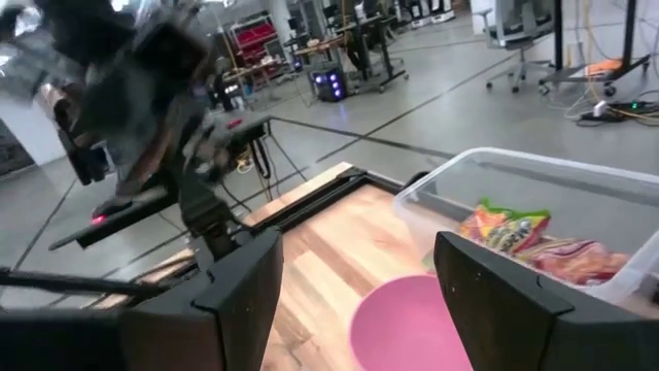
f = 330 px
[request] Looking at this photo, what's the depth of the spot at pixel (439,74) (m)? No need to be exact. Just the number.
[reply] 4.8
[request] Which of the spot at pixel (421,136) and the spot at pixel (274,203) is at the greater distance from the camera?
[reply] spot at pixel (421,136)
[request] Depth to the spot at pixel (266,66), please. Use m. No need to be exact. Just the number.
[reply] 5.4
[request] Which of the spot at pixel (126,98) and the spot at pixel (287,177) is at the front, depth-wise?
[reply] spot at pixel (126,98)
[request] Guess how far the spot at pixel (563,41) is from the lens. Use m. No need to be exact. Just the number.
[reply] 3.1
